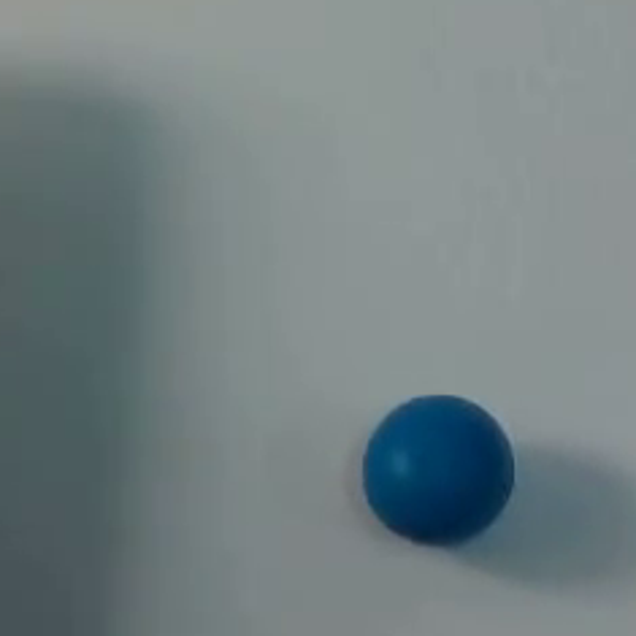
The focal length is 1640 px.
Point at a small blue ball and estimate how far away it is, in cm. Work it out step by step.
Pixel: (437, 466)
Edges: (364, 469), (512, 469)
Apparent size = 512 - 364 = 148 px
True size ≈ 4.2 cm
Distance = focal length · true size / apparent size = 1640 · 4.2 / 148 = 46.5 cm
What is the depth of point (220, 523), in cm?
50.5
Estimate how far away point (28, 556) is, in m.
0.505
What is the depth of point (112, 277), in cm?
54.3
